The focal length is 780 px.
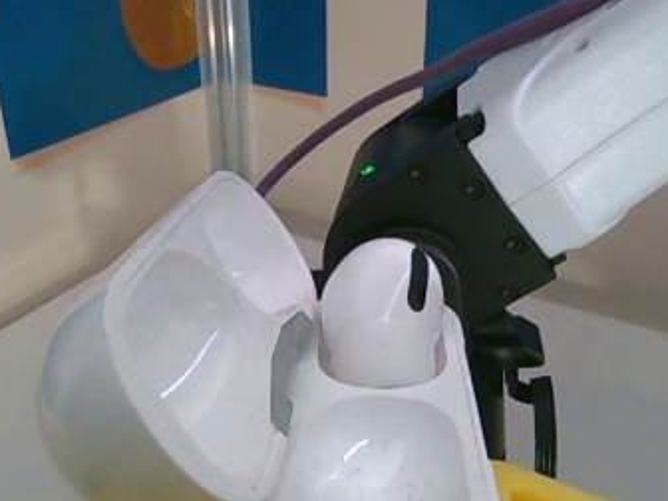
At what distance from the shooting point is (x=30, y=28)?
655 millimetres

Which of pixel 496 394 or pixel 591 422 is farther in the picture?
pixel 591 422

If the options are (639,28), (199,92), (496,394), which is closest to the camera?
(639,28)

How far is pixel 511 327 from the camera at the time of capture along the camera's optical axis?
0.285m

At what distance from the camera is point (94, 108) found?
737 mm

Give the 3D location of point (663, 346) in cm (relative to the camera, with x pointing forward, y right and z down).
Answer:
(63.5, 27.1, 7.9)

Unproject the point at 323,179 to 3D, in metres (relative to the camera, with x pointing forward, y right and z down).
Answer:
(0.873, -0.012, -0.079)

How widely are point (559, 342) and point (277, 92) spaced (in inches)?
16.23

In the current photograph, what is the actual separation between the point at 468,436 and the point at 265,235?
0.037 metres

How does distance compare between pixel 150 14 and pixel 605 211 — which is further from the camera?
pixel 150 14

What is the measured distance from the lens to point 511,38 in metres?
0.253

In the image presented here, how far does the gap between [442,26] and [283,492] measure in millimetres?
707

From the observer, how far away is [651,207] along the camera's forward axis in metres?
0.688

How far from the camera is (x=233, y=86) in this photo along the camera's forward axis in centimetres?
86.3

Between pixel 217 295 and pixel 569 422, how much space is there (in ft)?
1.730

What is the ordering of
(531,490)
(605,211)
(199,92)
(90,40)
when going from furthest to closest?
(199,92) > (90,40) > (605,211) > (531,490)

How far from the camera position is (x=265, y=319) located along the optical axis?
8.1 cm

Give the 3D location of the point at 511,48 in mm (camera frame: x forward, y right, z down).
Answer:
(255, 59, -67)

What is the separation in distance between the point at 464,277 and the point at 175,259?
0.181 meters

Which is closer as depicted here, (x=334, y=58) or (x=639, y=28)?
(x=639, y=28)

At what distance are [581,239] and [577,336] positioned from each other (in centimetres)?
43.9

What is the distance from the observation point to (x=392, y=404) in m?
0.073

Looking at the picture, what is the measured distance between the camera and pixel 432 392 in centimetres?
7.6
